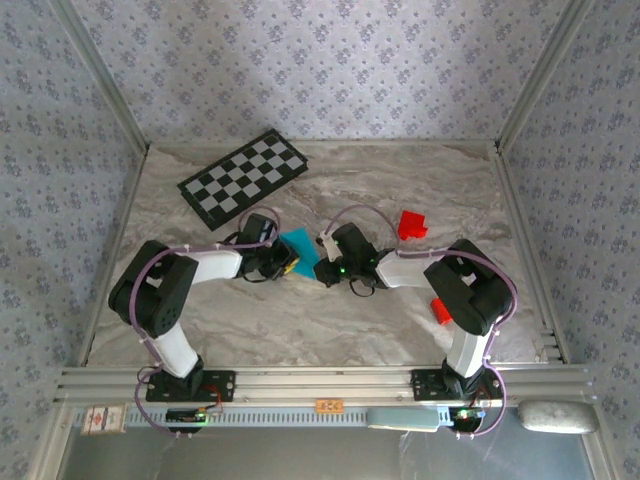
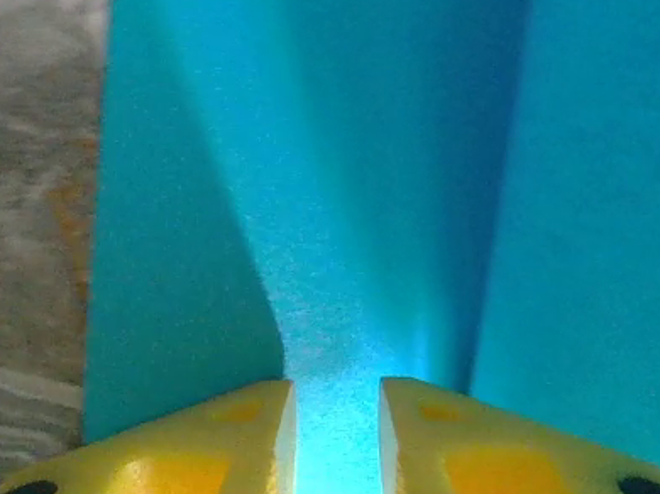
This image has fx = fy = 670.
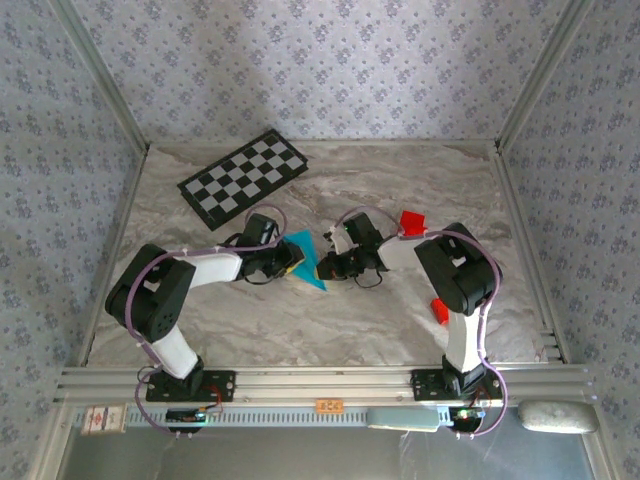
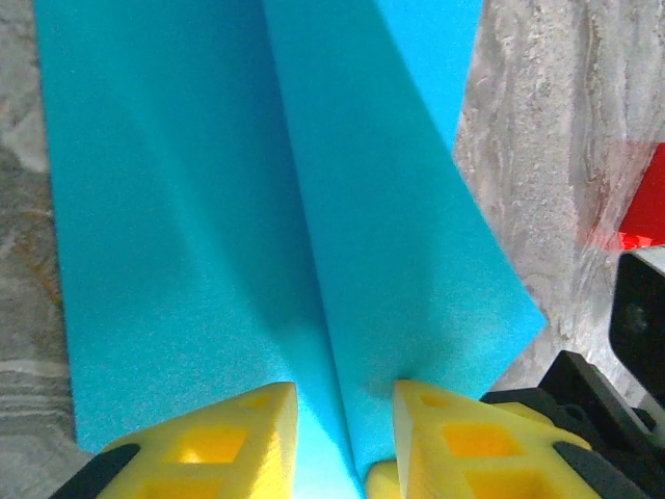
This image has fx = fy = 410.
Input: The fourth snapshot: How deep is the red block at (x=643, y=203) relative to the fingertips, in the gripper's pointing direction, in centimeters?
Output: 20.3 cm
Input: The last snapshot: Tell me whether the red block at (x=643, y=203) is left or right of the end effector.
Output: Right
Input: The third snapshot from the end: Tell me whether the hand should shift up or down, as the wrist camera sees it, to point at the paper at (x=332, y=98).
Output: Up
